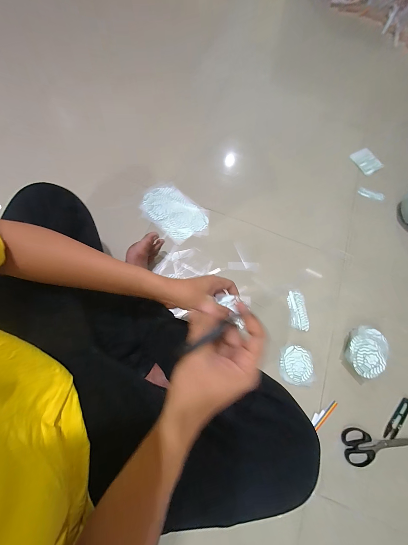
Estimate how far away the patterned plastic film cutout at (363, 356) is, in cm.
55.5
